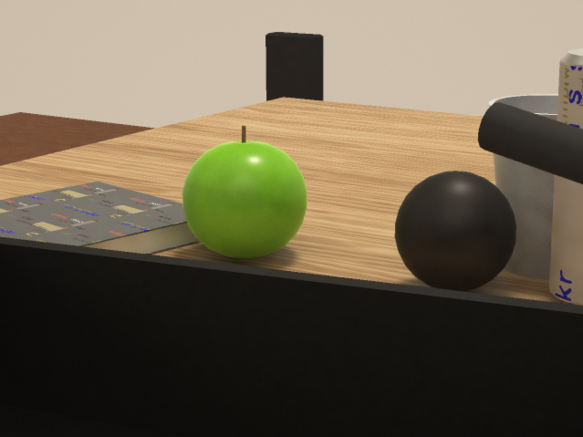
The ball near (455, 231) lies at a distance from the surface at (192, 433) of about 22 cm.
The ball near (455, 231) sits 67 cm from the camera.
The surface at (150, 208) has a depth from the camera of 83 cm.
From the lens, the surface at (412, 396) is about 46 cm away.
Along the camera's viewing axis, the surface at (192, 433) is 51 cm out.
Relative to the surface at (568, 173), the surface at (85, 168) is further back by 50 cm.
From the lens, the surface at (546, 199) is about 71 cm away.
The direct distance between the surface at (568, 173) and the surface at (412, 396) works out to 13 cm.
